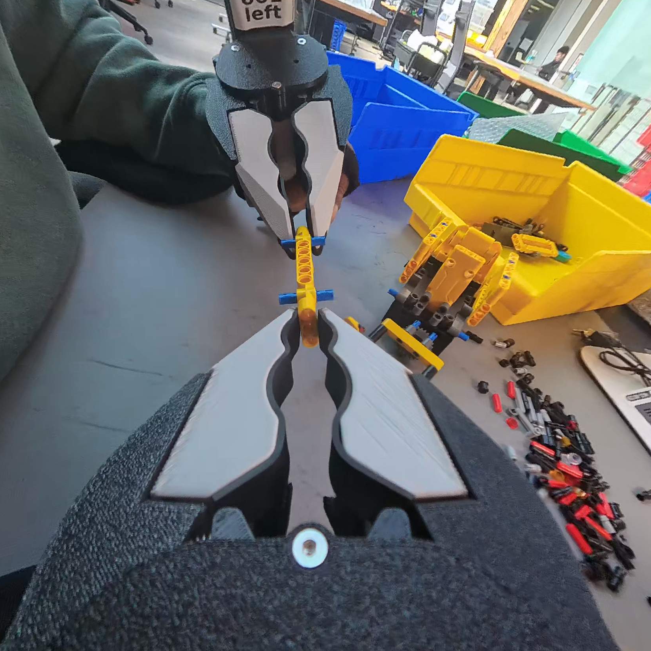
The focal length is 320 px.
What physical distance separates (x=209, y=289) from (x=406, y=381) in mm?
200

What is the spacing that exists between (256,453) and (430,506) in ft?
0.12

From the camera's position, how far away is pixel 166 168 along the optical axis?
31.3 cm

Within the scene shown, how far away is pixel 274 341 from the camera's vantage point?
109 millimetres

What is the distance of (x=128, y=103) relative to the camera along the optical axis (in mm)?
287

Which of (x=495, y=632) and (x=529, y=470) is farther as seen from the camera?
(x=529, y=470)

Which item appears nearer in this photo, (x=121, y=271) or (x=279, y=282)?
(x=121, y=271)

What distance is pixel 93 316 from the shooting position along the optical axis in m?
0.20

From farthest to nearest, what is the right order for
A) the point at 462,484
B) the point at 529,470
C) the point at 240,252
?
1. the point at 240,252
2. the point at 529,470
3. the point at 462,484

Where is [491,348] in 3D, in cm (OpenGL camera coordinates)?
(15.6, -2.4, -30.7)

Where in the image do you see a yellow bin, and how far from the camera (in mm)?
(549, 226), 534 mm

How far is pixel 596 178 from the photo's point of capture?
48.0 cm

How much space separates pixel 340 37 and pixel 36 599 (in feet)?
13.25

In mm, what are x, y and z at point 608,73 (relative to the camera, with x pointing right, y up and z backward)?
(3564, 3167, -4369)

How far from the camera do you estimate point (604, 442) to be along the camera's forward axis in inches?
10.47

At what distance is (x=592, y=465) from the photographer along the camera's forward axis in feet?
0.80

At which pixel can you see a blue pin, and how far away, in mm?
(326, 293), 151 mm

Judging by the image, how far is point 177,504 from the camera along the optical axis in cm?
5.8

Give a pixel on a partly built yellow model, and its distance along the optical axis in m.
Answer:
(455, 279), 0.249 m

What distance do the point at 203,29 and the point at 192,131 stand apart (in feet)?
16.40
